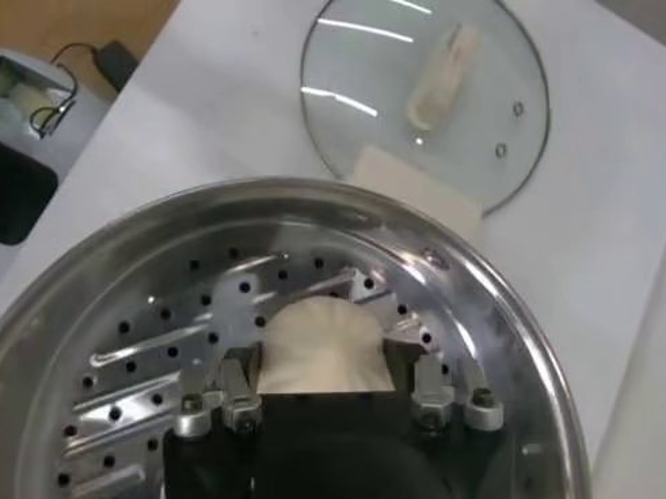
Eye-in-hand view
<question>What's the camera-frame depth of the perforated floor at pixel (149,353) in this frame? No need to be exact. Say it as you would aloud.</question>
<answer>Two hundred fifty-eight millimetres.</answer>
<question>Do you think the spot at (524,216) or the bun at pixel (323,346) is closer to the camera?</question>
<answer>The bun at pixel (323,346).</answer>
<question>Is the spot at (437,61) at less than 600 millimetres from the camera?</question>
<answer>Yes.</answer>
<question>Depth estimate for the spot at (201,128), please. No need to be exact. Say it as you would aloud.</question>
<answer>Four hundred thirty-one millimetres.</answer>
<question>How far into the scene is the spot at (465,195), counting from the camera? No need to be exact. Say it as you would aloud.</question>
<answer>Four hundred seventy-nine millimetres.</answer>
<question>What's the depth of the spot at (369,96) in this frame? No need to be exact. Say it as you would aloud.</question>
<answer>Four hundred seventy-one millimetres.</answer>
